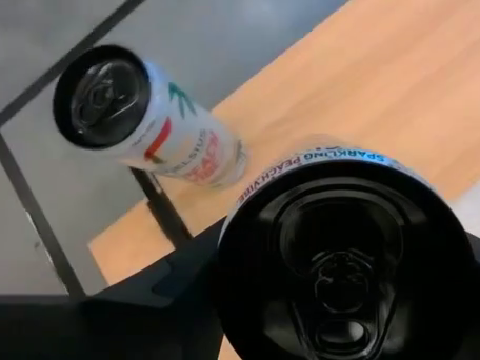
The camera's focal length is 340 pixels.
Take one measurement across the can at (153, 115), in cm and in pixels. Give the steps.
Physical size ≈ 5.4 cm
Opposite edges: (136, 168), (167, 76)
Size in pixels = sqrt((167 - 136)^2 + (168 - 76)^2) = 97 px
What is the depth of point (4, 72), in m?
1.570
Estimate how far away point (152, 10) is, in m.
1.428
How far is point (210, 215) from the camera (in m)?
0.323
